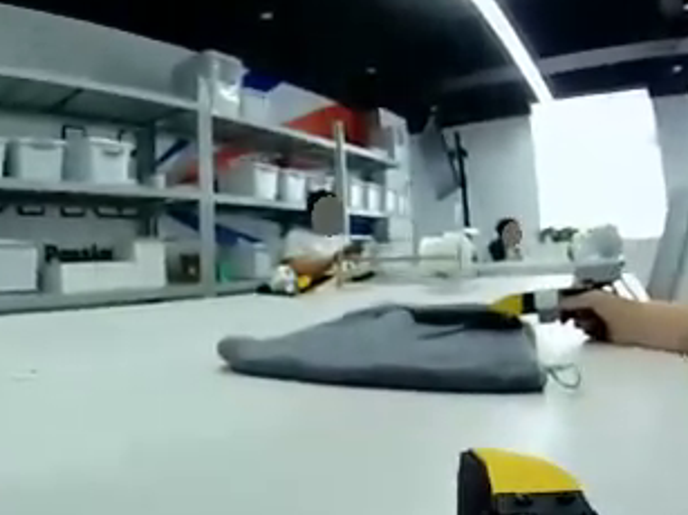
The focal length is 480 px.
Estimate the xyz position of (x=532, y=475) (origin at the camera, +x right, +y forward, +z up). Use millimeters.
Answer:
(49, 101, -51)

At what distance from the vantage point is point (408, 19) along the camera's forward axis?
3686 mm

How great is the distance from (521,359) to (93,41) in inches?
132.24

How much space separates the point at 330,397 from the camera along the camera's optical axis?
0.401 metres

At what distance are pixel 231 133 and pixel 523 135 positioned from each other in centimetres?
427.9

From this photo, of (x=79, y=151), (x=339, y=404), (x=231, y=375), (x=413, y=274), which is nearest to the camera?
(x=339, y=404)

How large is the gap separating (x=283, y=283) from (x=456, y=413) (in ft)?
3.675

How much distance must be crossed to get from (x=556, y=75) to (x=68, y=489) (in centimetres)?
645.8

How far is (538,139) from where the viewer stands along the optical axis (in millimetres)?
5829

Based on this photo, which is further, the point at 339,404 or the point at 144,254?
the point at 144,254

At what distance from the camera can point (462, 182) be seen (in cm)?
245.2

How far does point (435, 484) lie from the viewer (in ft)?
0.774

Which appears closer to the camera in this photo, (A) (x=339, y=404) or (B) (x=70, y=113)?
(A) (x=339, y=404)

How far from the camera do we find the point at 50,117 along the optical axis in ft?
8.010

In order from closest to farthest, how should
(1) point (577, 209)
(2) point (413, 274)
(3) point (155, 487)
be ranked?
(3) point (155, 487)
(2) point (413, 274)
(1) point (577, 209)

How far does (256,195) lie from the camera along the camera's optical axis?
323.9cm

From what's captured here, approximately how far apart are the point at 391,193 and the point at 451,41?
5.599 feet

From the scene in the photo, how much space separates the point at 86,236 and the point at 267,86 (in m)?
2.428

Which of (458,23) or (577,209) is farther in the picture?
(577,209)

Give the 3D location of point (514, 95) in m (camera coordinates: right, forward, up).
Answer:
(2.421, 5.919, 2.108)

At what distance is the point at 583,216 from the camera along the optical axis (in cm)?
543.0

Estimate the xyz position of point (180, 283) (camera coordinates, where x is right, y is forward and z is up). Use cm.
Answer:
(-105.9, 296.2, -17.1)

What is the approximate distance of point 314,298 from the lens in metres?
1.281
